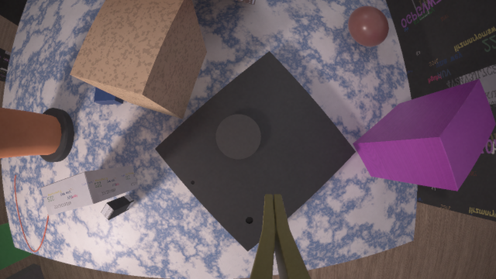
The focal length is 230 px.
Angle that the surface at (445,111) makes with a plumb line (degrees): 0
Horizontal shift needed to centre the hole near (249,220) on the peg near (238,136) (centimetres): 10.7
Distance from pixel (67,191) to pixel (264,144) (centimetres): 23.7
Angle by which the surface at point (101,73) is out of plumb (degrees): 90
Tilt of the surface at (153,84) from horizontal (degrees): 90
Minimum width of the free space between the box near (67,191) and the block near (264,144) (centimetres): 5.0
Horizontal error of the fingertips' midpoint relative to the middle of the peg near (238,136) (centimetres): 5.2
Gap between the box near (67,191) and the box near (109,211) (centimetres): 0.5
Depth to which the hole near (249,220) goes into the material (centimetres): 0.8
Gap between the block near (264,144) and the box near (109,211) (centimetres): 8.2
